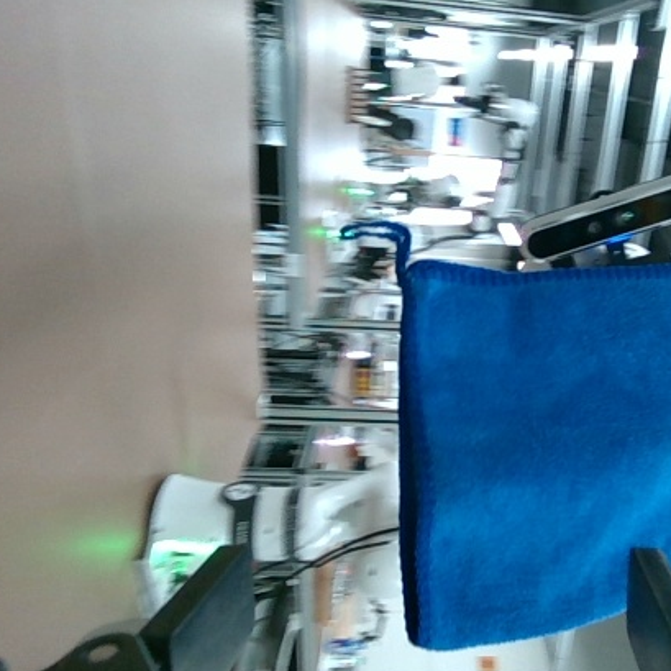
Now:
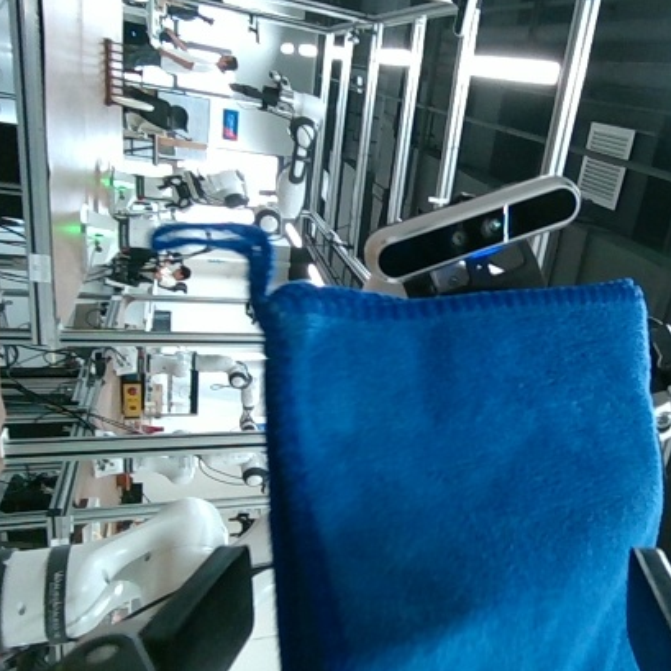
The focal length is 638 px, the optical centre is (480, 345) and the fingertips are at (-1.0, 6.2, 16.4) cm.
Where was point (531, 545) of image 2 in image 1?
[573, 446]
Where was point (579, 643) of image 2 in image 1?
[614, 528]
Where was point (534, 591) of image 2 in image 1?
[570, 475]
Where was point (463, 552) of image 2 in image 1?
[520, 440]
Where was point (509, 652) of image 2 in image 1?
[548, 512]
